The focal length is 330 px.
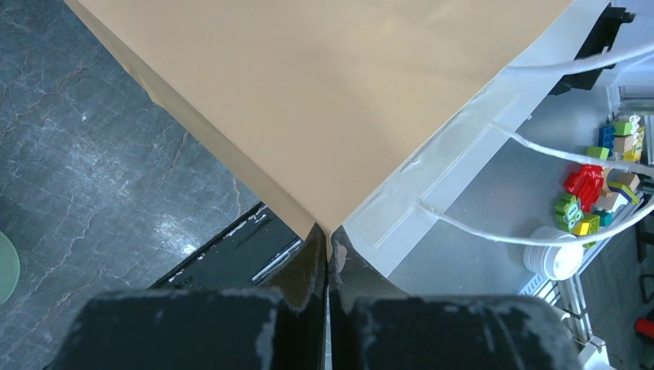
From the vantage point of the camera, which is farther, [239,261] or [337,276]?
[239,261]

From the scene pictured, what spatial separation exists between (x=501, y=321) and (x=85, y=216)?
1.186ft

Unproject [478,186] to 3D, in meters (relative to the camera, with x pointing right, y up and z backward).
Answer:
(0.232, -0.001, -0.528)

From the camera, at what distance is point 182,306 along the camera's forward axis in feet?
0.106

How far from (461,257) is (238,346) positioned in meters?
0.572

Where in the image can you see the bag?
(324, 101)

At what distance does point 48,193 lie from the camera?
0.285 m

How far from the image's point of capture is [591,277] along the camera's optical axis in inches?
99.63

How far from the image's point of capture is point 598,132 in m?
0.656

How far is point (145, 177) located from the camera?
0.315 m

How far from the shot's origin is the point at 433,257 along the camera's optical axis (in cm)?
51.6

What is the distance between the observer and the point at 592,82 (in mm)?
368

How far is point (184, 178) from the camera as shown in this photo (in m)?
0.332

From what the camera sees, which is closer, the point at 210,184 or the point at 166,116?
the point at 166,116

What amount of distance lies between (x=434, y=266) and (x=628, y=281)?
3.431 meters

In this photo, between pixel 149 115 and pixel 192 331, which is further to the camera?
pixel 149 115

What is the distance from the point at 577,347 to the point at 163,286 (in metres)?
0.915

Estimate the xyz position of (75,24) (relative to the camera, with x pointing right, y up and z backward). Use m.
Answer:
(-0.210, 0.132, -0.269)
